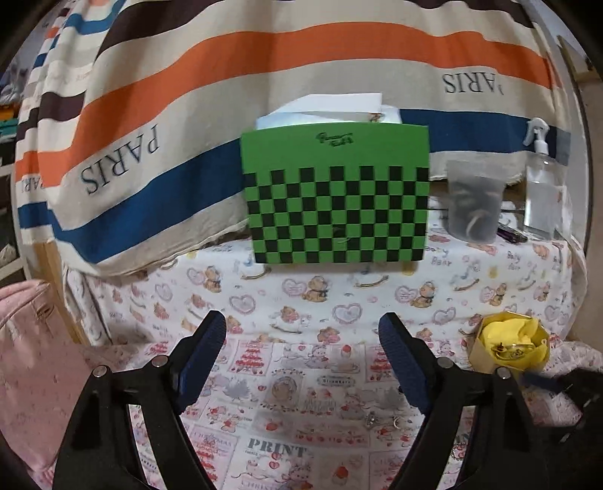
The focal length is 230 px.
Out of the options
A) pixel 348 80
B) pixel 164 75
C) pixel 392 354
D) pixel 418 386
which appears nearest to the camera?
pixel 418 386

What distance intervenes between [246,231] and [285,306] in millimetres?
115

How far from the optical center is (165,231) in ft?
0.83

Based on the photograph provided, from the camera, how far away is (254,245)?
22.9cm

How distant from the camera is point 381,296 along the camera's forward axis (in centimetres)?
25.5

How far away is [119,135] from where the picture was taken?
0.19 m

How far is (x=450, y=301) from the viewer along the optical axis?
24.4 centimetres

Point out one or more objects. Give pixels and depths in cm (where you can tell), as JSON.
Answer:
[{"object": "clear spray bottle", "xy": [542, 184]}, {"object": "green checkered box", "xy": [335, 196], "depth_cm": 19.9}, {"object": "gold octagonal box", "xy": [507, 348]}, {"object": "frosted plastic cup", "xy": [473, 202], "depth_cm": 22.6}]

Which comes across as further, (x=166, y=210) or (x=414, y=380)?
(x=166, y=210)

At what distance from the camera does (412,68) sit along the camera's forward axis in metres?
0.22

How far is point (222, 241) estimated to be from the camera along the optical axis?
0.30 meters

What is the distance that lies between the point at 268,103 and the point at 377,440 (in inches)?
16.18

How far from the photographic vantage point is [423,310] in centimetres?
25.4

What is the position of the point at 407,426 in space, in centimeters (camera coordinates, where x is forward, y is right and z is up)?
(16.2, 10.7, -17.4)

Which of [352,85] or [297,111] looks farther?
[352,85]

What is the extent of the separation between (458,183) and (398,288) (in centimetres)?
15.9

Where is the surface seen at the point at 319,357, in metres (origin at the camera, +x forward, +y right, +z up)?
(0.270, 0.025, -0.134)

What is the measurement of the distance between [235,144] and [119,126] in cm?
16.0
